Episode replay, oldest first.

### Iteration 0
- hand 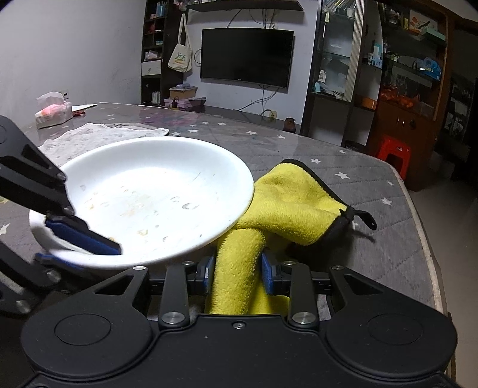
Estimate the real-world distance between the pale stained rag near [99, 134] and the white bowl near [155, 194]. 340 mm
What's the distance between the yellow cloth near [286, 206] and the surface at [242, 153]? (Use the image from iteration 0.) 251 mm

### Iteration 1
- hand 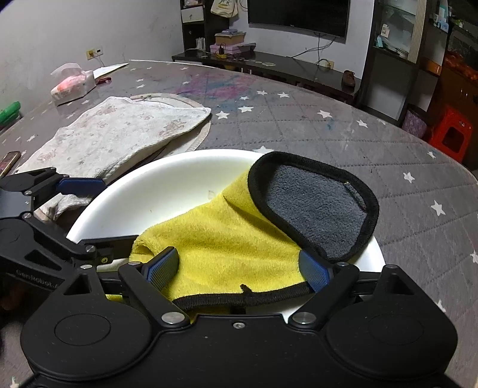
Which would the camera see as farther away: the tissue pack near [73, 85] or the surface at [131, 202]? The tissue pack near [73, 85]
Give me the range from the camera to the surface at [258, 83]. 415 mm
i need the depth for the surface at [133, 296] 67 mm
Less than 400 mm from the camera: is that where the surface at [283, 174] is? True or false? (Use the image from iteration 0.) True
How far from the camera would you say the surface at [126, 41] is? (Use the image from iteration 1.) 1611 mm
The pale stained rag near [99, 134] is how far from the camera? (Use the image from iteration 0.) 438 mm
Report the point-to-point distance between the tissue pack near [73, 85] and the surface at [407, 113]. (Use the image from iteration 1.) 1995 mm
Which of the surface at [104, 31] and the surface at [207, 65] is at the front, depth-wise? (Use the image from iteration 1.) The surface at [104, 31]
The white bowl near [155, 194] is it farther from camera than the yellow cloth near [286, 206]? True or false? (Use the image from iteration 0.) True
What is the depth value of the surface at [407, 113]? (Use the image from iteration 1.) 1281 mm
